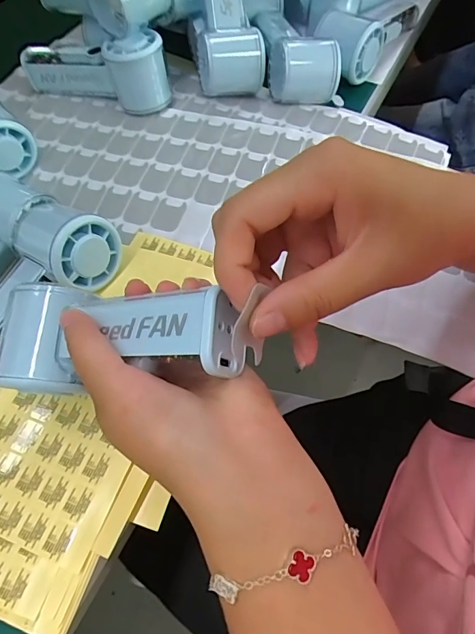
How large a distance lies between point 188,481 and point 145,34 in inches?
16.70

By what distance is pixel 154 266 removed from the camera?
1.132ft

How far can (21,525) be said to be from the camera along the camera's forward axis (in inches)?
9.80

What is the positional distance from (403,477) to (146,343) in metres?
0.27

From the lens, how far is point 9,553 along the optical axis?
0.24 metres

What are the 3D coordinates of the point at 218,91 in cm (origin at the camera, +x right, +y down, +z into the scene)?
(-2.0, -23.4, 43.9)

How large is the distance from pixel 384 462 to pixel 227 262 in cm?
45.7

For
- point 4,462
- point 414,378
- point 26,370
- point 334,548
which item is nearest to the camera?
point 334,548

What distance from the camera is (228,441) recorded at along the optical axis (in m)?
0.16

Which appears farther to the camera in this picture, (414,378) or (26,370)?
(414,378)

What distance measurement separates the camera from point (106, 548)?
24.6cm

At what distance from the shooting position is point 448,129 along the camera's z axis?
672 millimetres

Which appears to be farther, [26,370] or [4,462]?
[4,462]

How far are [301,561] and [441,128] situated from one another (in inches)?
28.64

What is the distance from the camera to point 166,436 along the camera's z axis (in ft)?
0.53

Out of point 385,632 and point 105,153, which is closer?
point 385,632

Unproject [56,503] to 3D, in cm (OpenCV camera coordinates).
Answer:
(-10.8, 11.2, 25.3)

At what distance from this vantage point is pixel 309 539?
0.15 meters

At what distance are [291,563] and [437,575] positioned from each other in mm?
202

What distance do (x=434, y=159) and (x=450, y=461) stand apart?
0.28 metres

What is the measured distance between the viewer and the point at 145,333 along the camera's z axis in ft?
0.64

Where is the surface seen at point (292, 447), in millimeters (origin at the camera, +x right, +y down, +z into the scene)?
(23, 54, 174)

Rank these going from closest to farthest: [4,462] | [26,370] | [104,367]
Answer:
[104,367]
[26,370]
[4,462]
